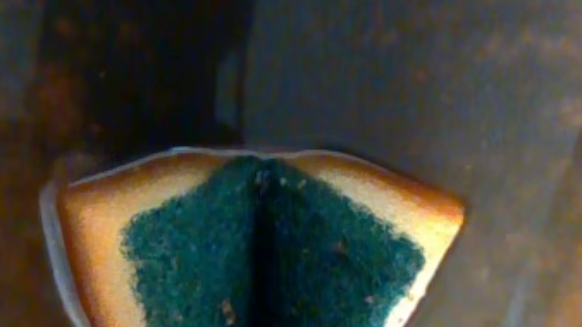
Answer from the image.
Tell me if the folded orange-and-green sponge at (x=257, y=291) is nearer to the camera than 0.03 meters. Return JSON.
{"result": false}
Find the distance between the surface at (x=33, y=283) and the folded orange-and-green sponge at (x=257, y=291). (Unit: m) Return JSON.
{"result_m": 0.036}
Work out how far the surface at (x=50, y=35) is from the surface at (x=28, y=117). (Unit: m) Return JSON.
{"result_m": 0.011}
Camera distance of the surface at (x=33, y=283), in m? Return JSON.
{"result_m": 0.081}
